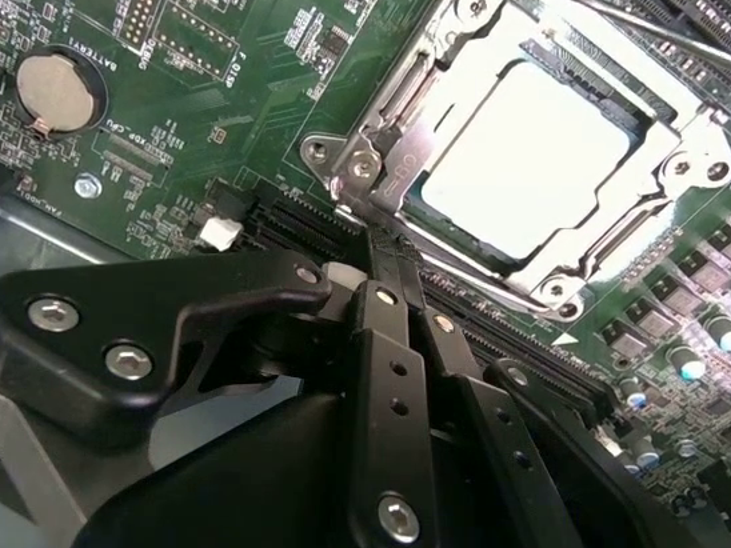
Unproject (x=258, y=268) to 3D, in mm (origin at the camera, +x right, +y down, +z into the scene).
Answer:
(-21, -1, 101)

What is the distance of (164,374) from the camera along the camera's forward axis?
2.73 inches

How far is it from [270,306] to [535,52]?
0.292 feet

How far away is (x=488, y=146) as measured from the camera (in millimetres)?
138

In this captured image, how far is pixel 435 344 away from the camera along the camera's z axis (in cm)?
11.3

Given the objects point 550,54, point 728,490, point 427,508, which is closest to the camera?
point 427,508

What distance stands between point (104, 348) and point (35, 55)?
103 mm

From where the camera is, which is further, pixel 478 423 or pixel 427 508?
pixel 478 423

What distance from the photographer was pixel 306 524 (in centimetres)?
6.4

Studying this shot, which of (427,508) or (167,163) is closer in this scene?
(427,508)

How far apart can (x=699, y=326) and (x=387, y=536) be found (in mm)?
156

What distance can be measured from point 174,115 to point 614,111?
0.115 metres

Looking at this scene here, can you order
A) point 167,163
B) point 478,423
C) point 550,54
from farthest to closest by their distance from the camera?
point 167,163 > point 550,54 > point 478,423

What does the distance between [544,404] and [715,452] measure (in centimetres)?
14.1

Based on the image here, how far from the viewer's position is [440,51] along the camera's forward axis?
0.422 feet

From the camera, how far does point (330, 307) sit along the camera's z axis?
112 mm

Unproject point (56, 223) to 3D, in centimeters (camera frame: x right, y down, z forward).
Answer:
(-9.6, -1.6, 15.9)

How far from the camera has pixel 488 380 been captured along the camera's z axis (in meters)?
0.119

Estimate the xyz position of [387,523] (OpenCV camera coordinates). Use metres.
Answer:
(0.003, 0.029, 0.061)

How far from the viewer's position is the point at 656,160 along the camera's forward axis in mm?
141

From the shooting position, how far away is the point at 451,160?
0.458 ft

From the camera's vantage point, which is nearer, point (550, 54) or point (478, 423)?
point (478, 423)

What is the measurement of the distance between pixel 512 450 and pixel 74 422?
0.213 ft
